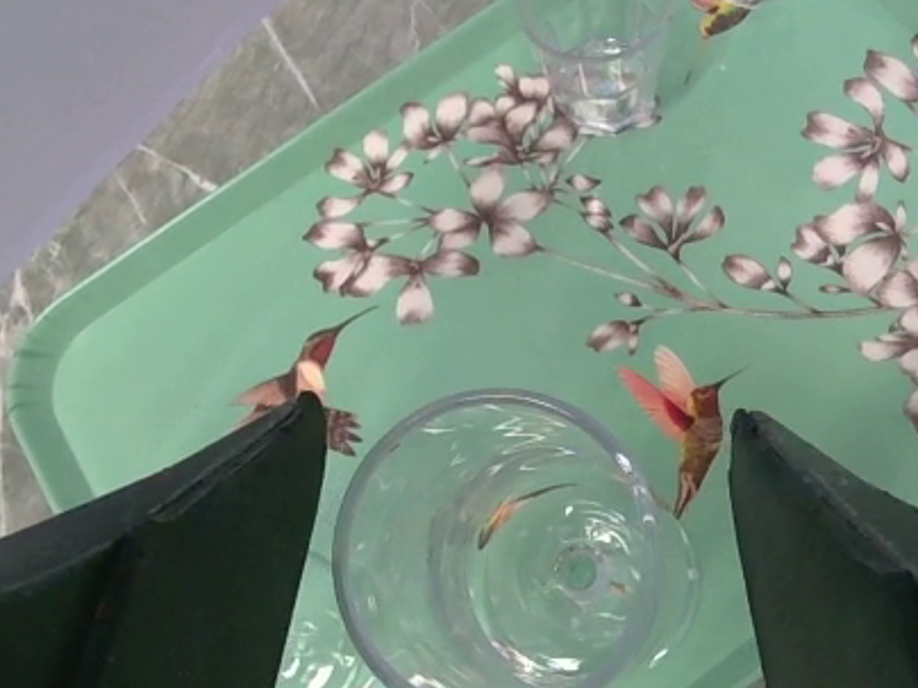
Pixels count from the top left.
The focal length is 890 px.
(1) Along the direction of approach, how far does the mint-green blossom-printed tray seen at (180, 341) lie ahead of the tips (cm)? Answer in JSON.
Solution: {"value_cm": 17}
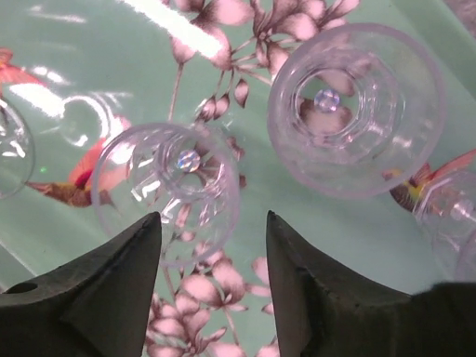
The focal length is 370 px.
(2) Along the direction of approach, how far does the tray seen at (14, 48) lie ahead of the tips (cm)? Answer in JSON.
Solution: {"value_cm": 12}
